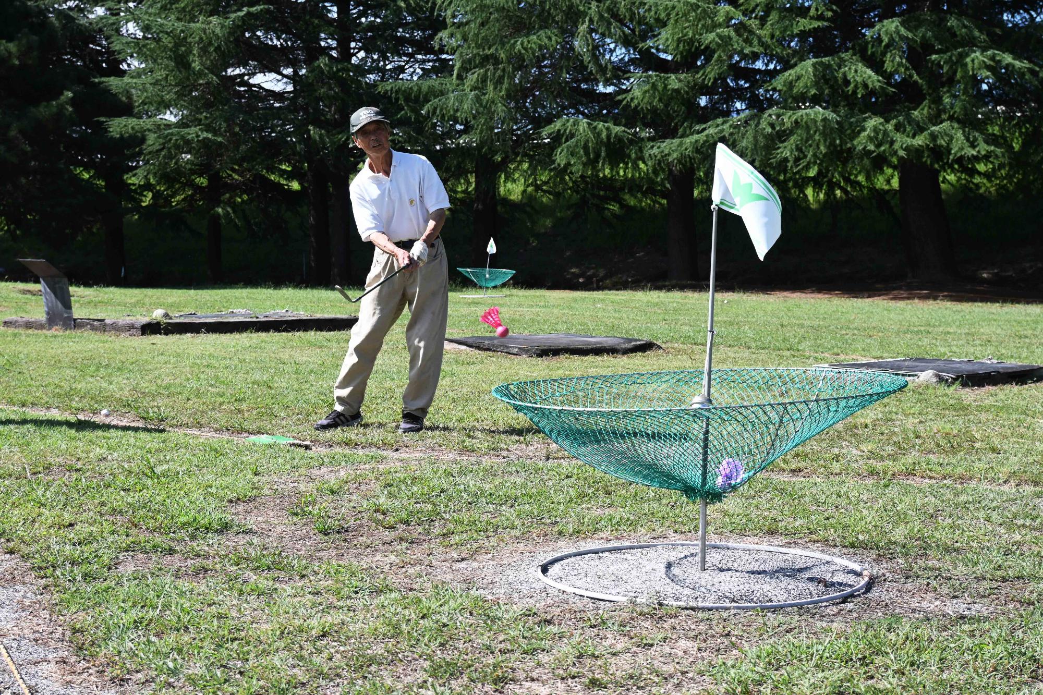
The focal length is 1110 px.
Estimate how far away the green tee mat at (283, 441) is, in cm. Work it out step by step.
Endpoints: (246, 438), (310, 445)
True span ≈ 37.9 cm
Span in the image = √((310 − 246)² + (445 − 438)²) = 64 px
Distance = focal length × true span / span in the image = 1110 × 37.9 / 64 = 657.3 cm
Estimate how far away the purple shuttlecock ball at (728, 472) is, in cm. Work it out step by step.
Endpoints: (728, 457), (728, 490)
True span ≈ 10.8 cm
Span in the image = 490 − 457 = 33 px
Distance = focal length × true span / span in the image = 1110 × 10.8 / 33 = 363.3 cm
